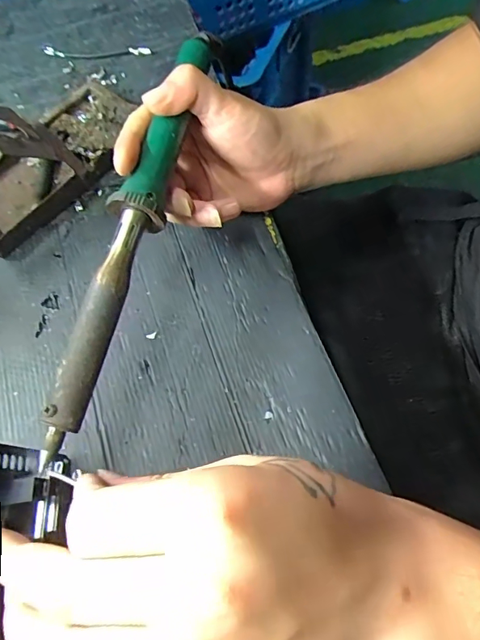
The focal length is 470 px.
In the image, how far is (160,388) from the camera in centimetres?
29.1

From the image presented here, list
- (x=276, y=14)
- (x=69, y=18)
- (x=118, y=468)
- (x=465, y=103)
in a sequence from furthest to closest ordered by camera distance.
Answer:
(x=276, y=14) → (x=69, y=18) → (x=465, y=103) → (x=118, y=468)

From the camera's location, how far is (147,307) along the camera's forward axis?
0.32 m

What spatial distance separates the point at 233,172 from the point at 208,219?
0.06m

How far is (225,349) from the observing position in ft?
0.99

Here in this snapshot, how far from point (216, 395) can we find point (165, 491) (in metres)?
0.13

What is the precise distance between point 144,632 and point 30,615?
0.04 meters

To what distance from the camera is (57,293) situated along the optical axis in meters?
0.33

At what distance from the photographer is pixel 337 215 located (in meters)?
0.47

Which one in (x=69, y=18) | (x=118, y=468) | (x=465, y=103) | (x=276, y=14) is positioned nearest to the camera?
(x=118, y=468)

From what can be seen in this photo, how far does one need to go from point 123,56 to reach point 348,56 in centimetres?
130.9

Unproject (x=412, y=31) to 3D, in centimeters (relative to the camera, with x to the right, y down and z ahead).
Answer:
(55.3, -92.4, 149.4)

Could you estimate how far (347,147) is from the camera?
1.080 feet

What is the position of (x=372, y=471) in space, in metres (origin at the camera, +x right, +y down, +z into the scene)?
(0.074, 0.084, 0.260)

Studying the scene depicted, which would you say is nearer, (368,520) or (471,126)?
(368,520)

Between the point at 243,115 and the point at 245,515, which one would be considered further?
the point at 243,115

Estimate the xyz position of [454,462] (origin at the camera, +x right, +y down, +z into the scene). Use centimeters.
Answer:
(17.8, 11.8, 38.6)

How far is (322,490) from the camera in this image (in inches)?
6.85

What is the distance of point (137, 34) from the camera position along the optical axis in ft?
1.43

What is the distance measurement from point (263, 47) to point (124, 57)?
27.7cm

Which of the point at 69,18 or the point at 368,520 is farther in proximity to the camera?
the point at 69,18

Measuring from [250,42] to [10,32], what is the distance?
1.065 feet

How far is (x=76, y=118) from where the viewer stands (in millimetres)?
383
